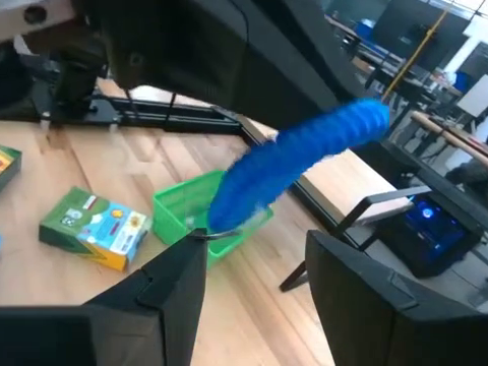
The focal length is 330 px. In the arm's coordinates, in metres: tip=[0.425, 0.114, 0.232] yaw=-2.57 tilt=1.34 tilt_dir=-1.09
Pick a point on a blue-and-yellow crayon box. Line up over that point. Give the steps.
Blue-and-yellow crayon box: pixel (90, 227)
Where the gripper would land: (265, 240)
Offset right in the picture ≈ -0.092 m
Offset up in the picture ≈ 0.193 m
Picture right, in the arm's axes = (cos(yaw), sin(yaw)) = (cos(-2.57), sin(-2.57)) = (-0.841, -0.541)
Picture up, in the arm's axes = (-sin(yaw), cos(yaw)) = (0.541, -0.841)
Move = offset right × picture right + offset up × picture up = -0.092 × (-0.841, -0.541) + 0.193 × (0.541, -0.841) = (0.182, -0.113) m
Goal = tip + move = (0.425, 0.114) + (0.182, -0.113) = (0.607, 0.001) m
Distance to move = √(0.182² + (-0.113)²) = 0.214 m
Lined up before moving (within 0.02 m)? 0.214 ≥ 0.02, so no
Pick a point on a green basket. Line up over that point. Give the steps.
Green basket: pixel (181, 201)
Where the gripper would land: (265, 240)
Offset right in the picture ≈ -0.001 m
Offset up in the picture ≈ 0.283 m
Picture right, in the arm's axes = (cos(yaw), sin(yaw)) = (cos(-2.57), sin(-2.57)) = (-0.841, -0.541)
Picture up, in the arm's axes = (-sin(yaw), cos(yaw)) = (0.541, -0.841)
Move = offset right × picture right + offset up × picture up = -0.001 × (-0.841, -0.541) + 0.283 × (0.541, -0.841) = (0.154, -0.237) m
Goal = tip + move = (0.425, 0.114) + (0.154, -0.237) = (0.579, -0.123) m
Distance to move = √(0.154² + (-0.237)²) = 0.283 m
Lined up before moving (within 0.02 m)? 0.283 ≥ 0.02, so no
